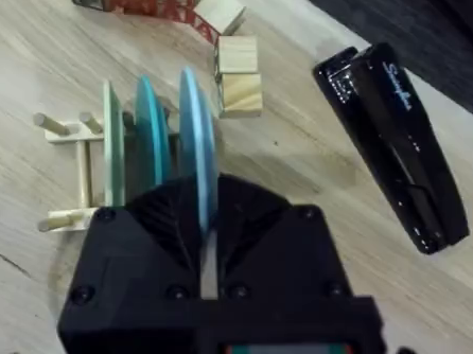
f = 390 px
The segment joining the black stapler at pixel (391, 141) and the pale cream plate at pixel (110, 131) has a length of 215 millimeters.
